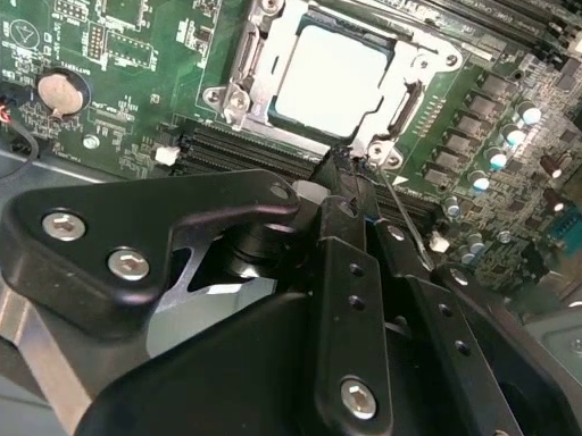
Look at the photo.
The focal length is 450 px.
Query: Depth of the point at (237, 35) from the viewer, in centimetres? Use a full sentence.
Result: Relative to the camera, the point at (237, 35) sits at a depth of 19.3 cm.
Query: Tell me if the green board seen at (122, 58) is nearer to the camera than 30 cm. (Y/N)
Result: Y
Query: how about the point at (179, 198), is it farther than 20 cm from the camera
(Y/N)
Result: N
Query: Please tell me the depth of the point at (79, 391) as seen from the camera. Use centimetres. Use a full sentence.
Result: Measured from the camera, the point at (79, 391) is 6.3 cm away.
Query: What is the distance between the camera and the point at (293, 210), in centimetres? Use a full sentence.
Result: From where the picture was taken, the point at (293, 210) is about 11.0 cm away.
